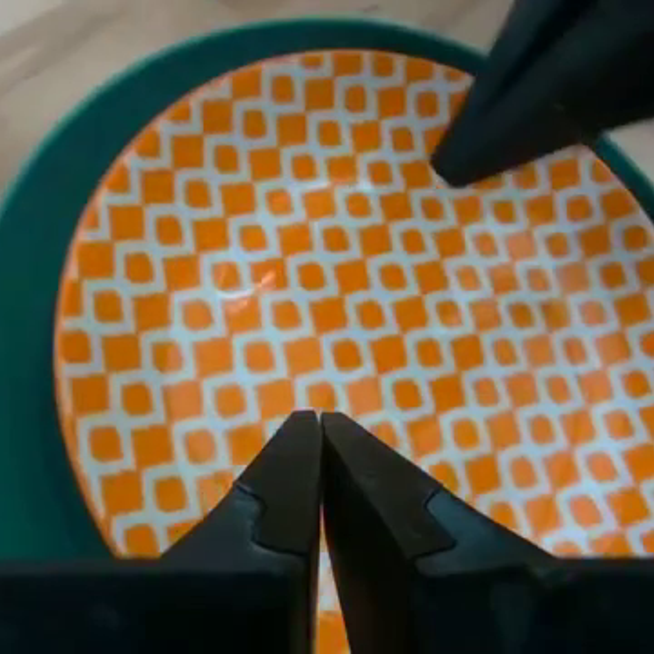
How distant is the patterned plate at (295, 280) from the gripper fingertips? 109 mm.
